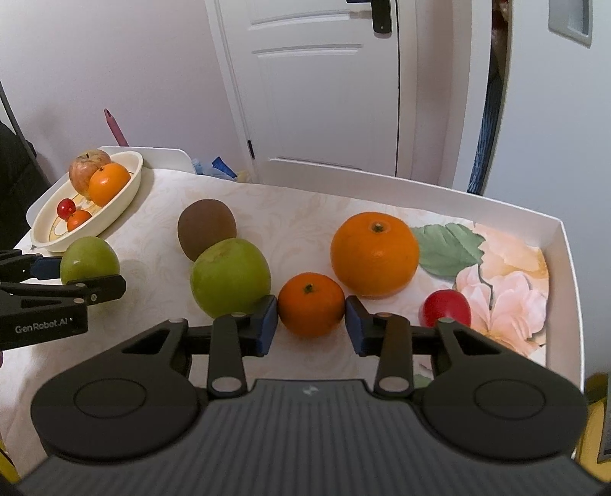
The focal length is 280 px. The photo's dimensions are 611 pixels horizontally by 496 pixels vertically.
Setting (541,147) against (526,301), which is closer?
(526,301)

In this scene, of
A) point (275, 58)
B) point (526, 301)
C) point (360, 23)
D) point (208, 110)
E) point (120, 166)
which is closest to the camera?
point (526, 301)

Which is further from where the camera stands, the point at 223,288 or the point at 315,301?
the point at 223,288

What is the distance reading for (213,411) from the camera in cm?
4.7

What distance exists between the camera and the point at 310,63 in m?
0.998

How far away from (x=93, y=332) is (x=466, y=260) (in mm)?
305

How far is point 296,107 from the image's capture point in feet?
3.850

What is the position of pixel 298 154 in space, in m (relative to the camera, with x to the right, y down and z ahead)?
(-0.052, -0.390, 1.361)

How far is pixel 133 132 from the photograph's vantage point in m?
0.875

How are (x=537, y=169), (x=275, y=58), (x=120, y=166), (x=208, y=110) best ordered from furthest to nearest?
(x=208, y=110)
(x=275, y=58)
(x=120, y=166)
(x=537, y=169)

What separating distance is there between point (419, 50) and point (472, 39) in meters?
0.818

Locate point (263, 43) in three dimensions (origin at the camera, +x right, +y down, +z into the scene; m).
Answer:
(-0.191, -0.810, 1.004)

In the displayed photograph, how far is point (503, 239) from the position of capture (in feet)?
0.609

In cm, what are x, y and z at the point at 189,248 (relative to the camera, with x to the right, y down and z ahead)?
(-9.2, 1.1, 20.8)

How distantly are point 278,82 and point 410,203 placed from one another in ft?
3.685

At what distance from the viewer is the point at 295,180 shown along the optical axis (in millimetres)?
262

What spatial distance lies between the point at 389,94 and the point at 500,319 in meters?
1.011

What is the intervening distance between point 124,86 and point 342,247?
1055 mm

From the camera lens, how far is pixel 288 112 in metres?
1.209

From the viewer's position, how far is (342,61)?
937 mm

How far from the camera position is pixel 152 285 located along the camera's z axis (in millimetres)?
212

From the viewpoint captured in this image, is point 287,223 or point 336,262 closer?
point 336,262
